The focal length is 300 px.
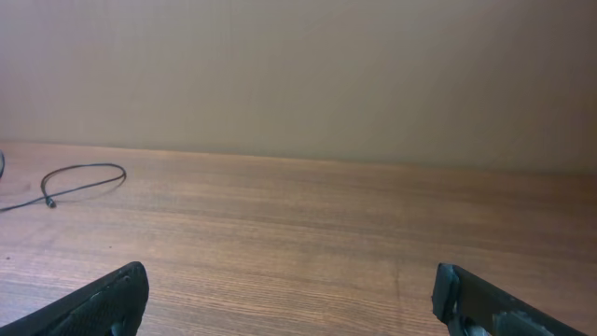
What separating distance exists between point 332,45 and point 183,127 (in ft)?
1.174

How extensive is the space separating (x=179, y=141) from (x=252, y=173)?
221 mm

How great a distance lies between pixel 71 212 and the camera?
455 millimetres

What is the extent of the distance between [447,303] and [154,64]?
2.186 feet

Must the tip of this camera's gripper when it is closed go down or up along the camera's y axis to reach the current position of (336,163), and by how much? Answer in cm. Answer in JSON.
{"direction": "up", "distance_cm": 4.2}

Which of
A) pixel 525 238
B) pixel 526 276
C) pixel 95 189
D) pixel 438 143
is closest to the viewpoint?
pixel 526 276

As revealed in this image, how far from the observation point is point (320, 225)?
0.423 m

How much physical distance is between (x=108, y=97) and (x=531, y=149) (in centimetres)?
87.1

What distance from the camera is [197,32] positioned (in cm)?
57.1

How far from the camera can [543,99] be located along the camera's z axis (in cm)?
52.8

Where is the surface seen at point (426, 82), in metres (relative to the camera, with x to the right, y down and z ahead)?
(0.239, -0.154, 0.549)

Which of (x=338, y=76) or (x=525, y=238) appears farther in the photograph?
(x=338, y=76)

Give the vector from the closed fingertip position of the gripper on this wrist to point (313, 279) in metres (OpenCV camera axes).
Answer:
(0.021, 0.090, 0.241)

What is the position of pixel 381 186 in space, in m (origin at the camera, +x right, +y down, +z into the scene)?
(0.148, 0.033, 0.525)

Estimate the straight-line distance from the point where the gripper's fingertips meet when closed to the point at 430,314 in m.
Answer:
0.263

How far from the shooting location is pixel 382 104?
22.74 inches

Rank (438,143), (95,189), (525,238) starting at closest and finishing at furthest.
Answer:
(525,238), (95,189), (438,143)

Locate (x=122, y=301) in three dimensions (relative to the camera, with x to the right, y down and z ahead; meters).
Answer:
(-0.046, 0.036, 0.081)

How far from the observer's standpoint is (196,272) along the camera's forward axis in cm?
34.5

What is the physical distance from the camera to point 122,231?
16.22 inches

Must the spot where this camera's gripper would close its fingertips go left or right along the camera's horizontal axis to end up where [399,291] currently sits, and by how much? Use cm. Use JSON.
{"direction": "right", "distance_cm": 11.0}

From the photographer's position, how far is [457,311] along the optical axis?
85mm

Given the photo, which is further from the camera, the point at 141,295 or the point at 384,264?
the point at 384,264

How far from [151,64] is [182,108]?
0.334 feet

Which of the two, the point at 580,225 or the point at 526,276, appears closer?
the point at 526,276

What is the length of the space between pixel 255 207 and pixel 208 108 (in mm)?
280

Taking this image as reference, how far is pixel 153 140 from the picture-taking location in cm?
69.0
